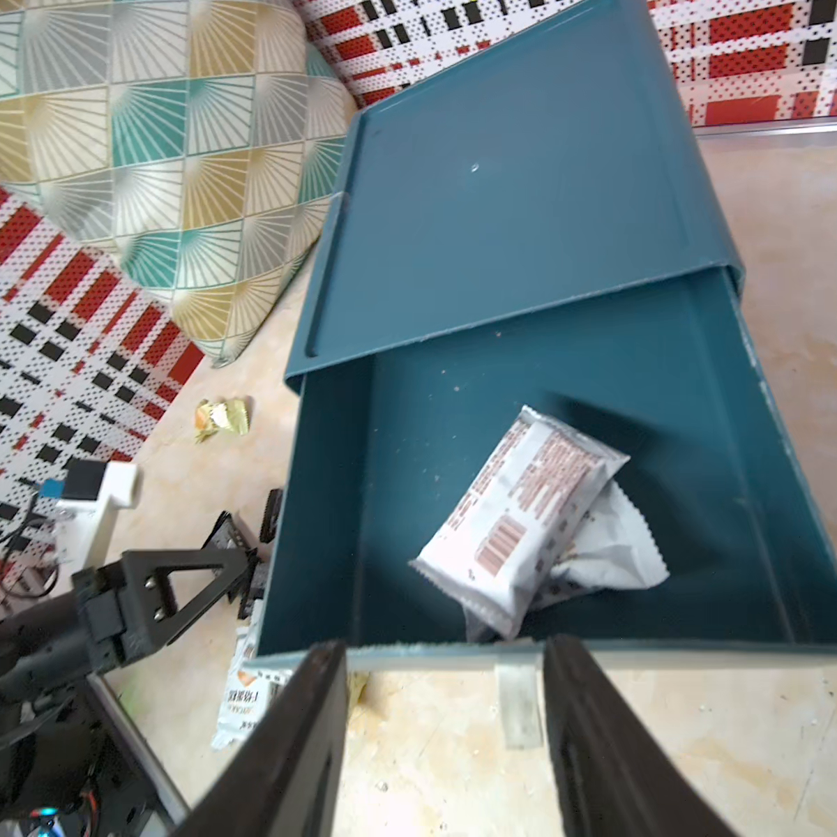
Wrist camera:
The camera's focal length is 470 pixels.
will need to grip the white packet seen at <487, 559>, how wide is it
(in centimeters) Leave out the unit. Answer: 4.3
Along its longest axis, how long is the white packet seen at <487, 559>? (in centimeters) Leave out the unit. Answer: 7.7
